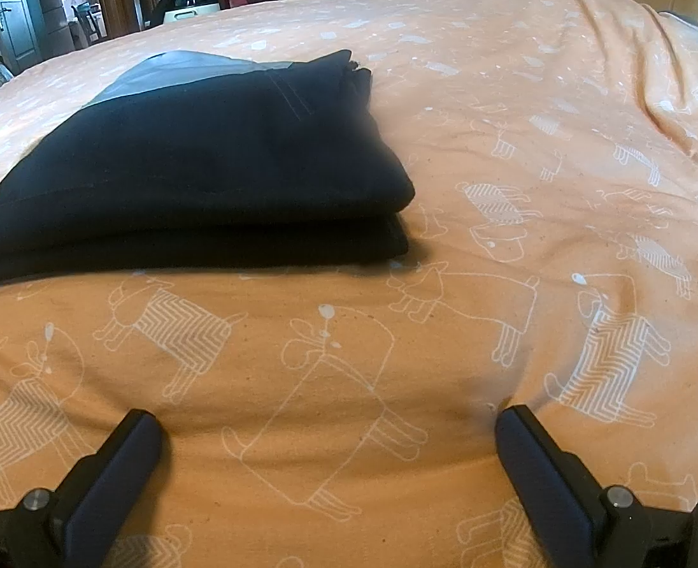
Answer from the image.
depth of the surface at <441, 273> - 15 cm.
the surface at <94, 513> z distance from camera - 6 cm.
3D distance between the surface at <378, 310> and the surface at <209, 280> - 7 cm.
